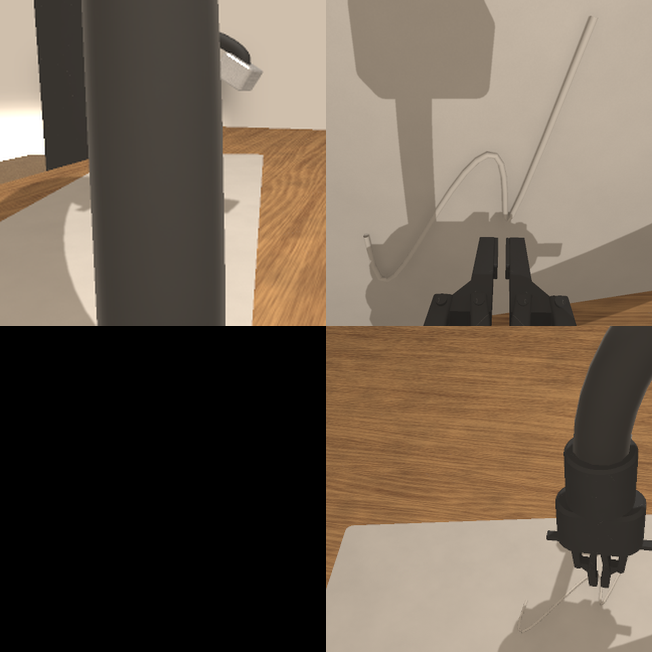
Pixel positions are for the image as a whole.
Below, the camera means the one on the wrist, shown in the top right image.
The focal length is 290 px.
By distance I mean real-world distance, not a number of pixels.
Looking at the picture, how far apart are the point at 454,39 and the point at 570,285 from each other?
0.619 feet

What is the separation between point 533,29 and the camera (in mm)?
120

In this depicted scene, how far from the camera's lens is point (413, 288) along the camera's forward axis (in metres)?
0.217

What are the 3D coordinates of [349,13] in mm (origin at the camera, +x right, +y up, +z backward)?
(-56, 60, -118)

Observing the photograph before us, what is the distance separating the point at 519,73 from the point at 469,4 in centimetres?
3.4

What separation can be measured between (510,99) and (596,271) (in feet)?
0.483

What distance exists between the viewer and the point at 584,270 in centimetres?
20.5

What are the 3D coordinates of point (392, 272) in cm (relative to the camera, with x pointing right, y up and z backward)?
(-6.7, -7.7, -20.7)

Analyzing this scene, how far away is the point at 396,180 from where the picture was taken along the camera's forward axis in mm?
163

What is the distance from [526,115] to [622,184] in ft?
0.237

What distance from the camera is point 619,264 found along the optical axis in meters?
0.201

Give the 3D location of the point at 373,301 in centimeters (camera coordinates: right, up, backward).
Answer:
(-8.8, -10.6, -22.5)

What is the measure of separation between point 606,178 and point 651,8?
8.6 centimetres

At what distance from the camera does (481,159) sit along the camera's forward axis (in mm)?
151

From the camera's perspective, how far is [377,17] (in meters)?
0.119

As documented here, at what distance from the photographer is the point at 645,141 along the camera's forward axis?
0.147 metres

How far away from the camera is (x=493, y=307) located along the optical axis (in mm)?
230
